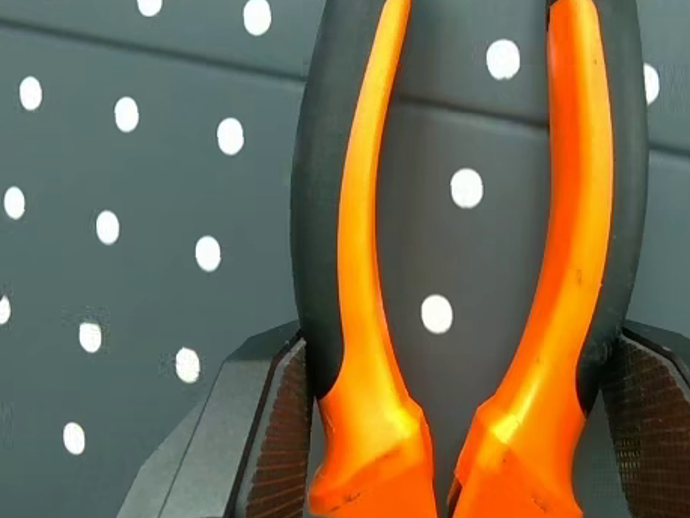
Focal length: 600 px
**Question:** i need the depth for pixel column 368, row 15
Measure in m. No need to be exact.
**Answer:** About 0.08 m.

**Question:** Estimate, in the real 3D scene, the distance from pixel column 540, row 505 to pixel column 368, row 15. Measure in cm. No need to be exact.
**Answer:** About 7 cm.

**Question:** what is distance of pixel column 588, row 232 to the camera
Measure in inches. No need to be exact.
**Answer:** About 3 in.

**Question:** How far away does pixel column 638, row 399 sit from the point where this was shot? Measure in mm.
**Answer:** About 81 mm.

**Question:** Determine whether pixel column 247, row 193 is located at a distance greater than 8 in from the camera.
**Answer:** No.

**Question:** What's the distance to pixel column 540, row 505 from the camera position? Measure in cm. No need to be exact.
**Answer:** About 8 cm.

